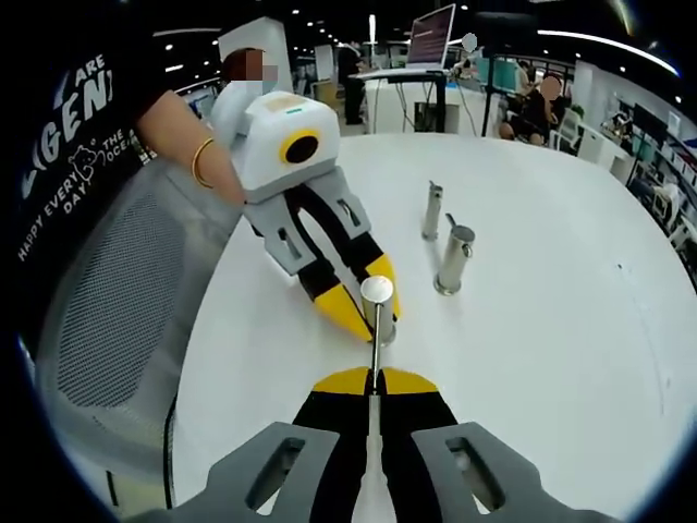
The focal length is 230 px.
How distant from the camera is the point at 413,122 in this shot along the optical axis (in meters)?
1.676

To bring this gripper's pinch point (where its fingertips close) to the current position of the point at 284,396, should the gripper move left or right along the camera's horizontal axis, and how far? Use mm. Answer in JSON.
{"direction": "left", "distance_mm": 65}

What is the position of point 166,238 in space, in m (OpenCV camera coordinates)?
(-0.267, -0.038, 0.226)

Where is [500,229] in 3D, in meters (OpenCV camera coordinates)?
(0.174, -0.046, 0.253)

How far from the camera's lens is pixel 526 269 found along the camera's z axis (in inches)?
8.21

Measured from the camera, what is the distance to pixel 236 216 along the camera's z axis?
341mm

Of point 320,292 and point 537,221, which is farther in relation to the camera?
point 537,221

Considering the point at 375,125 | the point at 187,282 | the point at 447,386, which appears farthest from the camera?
the point at 375,125

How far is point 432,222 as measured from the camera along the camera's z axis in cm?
23.0

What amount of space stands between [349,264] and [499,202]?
26.1 centimetres

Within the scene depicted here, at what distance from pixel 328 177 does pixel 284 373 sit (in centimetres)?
16.0

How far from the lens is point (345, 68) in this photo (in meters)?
2.375

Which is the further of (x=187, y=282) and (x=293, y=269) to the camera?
(x=187, y=282)

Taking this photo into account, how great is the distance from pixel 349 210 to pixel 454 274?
100mm

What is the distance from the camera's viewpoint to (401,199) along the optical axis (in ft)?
0.996

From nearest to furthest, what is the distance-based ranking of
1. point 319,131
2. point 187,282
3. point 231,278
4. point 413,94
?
1. point 319,131
2. point 231,278
3. point 187,282
4. point 413,94

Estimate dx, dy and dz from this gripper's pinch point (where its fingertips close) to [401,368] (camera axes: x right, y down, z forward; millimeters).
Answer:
(25, 16, 36)

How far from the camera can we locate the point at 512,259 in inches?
8.64

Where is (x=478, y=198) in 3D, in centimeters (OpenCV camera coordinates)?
(17.0, -9.8, 29.8)

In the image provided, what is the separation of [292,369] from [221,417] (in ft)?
0.269

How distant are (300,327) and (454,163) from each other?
38.2cm

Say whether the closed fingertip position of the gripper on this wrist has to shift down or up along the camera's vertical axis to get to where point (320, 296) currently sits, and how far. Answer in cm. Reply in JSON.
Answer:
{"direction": "up", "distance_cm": 4.2}

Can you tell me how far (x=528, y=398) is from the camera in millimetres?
125

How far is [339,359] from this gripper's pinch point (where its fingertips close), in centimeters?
5.1

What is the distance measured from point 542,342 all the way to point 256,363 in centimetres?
25.5

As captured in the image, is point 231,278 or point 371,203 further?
point 371,203

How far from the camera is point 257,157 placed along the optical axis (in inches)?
4.37
